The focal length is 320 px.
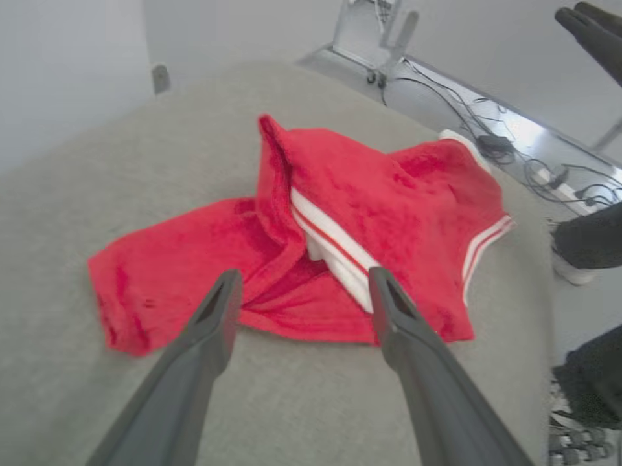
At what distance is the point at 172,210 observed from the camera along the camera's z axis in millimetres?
259

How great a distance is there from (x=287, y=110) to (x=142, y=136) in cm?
16.8

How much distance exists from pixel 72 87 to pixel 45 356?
1.099ft

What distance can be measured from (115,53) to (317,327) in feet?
1.379

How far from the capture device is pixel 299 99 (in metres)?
0.413

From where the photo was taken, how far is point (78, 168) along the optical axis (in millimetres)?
267

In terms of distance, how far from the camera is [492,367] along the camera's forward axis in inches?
10.25

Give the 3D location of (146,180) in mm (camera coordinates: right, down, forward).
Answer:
(-142, -46, 273)

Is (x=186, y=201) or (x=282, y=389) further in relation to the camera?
(x=186, y=201)

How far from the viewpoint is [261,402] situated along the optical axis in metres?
0.192

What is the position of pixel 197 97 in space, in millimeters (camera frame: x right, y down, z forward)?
(-132, -159, 367)

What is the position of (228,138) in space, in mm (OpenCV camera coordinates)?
(-86, -98, 329)

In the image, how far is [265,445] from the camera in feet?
0.593

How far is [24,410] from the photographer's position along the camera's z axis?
16.2 cm

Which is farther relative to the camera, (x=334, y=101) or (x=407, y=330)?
(x=334, y=101)

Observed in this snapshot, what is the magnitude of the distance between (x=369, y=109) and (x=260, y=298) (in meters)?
0.332

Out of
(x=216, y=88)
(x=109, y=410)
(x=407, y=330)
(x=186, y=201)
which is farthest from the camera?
(x=216, y=88)

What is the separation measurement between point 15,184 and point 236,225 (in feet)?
0.589

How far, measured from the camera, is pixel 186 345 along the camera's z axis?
0.236ft

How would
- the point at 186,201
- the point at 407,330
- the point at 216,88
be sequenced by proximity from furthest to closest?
the point at 216,88, the point at 186,201, the point at 407,330

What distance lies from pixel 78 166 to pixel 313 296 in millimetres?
230

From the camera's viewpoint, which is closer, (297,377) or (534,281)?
(297,377)

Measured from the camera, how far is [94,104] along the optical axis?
0.401 m
